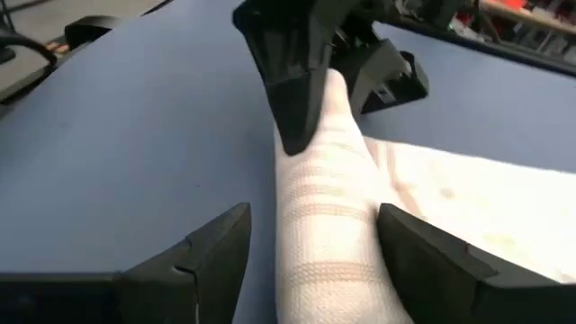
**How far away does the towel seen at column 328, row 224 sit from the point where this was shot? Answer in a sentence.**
The towel seen at column 328, row 224 sits about 9.5 cm away.

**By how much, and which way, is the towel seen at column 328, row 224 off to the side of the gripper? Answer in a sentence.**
It comes to 0.3 cm to the right.

